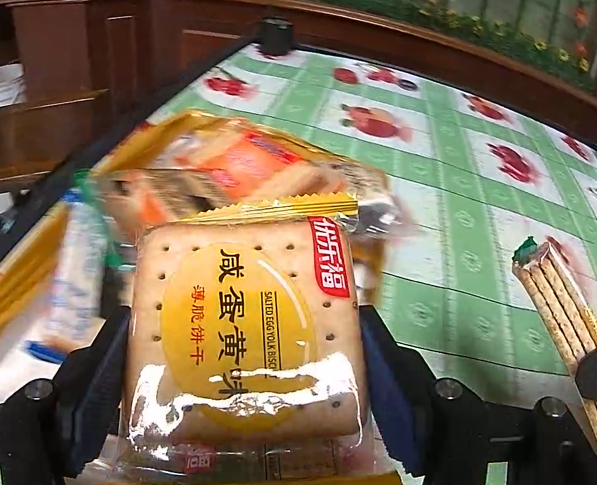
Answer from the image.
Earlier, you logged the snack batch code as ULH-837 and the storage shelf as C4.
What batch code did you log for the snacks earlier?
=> The batch code logged was ULH-837.
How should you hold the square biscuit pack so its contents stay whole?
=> Gently, without squeezing hard
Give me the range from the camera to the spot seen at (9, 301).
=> 16.5 cm
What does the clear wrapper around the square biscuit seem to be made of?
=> Thin, shiny plastic film
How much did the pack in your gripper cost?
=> Can't tell from the photo
